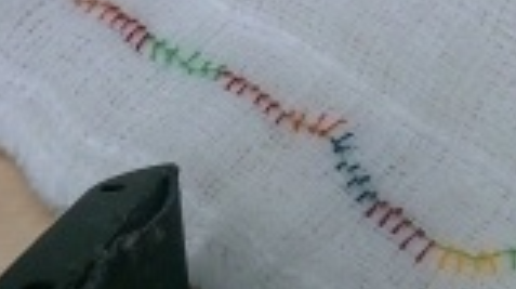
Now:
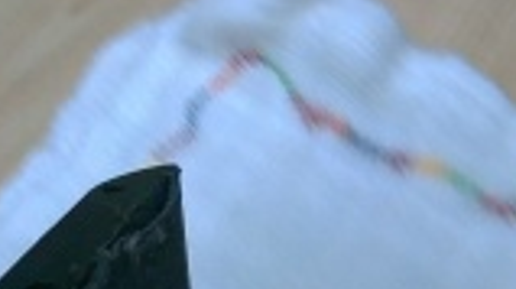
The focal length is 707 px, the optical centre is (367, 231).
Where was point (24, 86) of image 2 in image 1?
out of view
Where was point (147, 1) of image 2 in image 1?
out of view
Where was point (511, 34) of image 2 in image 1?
out of view
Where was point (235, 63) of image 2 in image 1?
out of view
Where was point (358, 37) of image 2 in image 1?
out of view
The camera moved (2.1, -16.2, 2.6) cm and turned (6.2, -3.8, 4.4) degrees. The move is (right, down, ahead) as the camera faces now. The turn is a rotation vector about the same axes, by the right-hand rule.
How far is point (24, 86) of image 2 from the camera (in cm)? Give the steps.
Match in image 1: out of view, so can't triangulate
Depth by eye ≈ 21.3 cm
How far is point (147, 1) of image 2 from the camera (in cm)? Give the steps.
Match in image 1: out of view, so can't triangulate
Depth by eye ≈ 22.6 cm
